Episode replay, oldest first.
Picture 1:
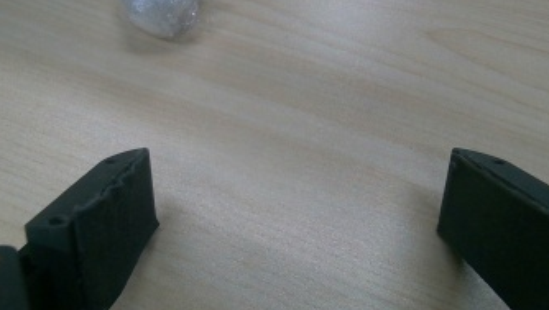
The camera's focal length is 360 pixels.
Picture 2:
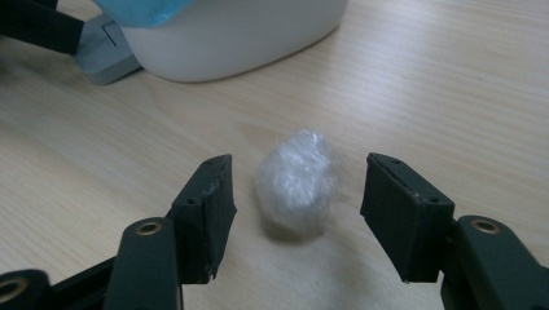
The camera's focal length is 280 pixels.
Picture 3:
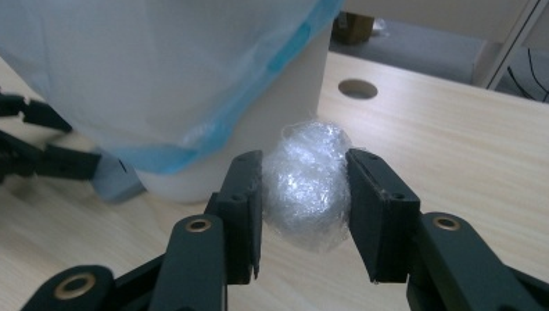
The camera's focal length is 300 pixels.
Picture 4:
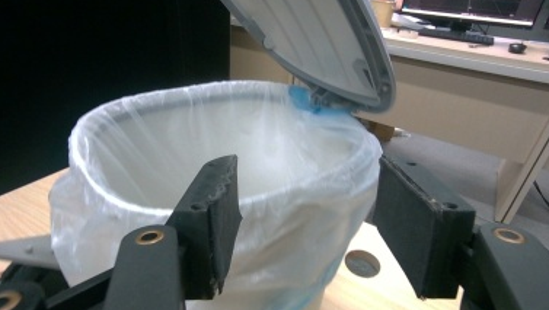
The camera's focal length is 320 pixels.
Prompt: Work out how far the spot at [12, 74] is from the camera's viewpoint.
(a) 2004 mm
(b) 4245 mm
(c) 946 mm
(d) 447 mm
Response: (c)

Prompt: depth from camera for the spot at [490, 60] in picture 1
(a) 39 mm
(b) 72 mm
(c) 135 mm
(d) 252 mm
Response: (c)

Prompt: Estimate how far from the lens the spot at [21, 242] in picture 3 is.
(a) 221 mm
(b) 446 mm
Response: (a)

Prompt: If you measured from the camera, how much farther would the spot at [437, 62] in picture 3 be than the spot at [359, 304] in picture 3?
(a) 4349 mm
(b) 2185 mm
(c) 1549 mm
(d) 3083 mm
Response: (c)

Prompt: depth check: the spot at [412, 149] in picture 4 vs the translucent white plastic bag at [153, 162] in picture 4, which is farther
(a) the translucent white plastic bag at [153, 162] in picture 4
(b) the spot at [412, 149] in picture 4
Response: (b)

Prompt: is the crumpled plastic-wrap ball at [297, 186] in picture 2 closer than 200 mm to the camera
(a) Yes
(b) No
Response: (a)

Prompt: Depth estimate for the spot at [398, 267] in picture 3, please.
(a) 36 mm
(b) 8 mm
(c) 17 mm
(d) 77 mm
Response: (d)

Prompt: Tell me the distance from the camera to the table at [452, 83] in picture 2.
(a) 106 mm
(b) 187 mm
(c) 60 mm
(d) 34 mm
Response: (b)

